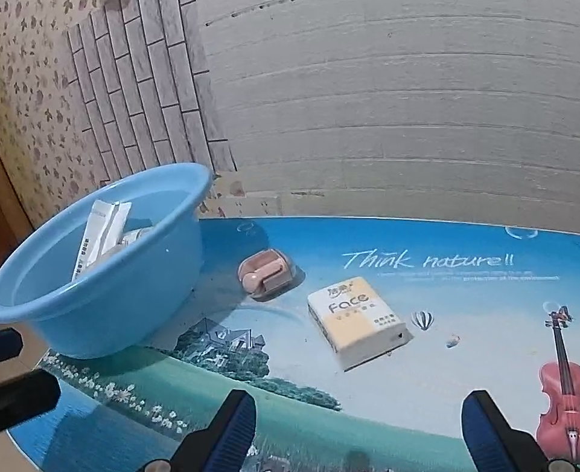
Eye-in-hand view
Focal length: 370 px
- How much further from the lens than the surface at (341, 346) is the surface at (454, 110)? Give it in centimeters. No need to be exact.
= 44
- How much further from the lens than the surface at (168, 265) is the surface at (177, 155)? Give it in centimeters. No need to be exact.
= 77
- How much further from the lens than the surface at (409, 390) is the surface at (262, 332)? Give it in centimeters. No need to be exact.
= 8
- How far is the surface at (246, 188) from me, looking through this camera? Give it in centimeters. No need to be exact.
= 101
- How far do you reckon the surface at (454, 110) is from the surface at (341, 346)? Give it in centimeters. No need to be exact.
= 62
- What is the Euclidean distance between the surface at (246, 188) and the surface at (262, 332)? Give it in centimeters. No need to be exact.
= 77
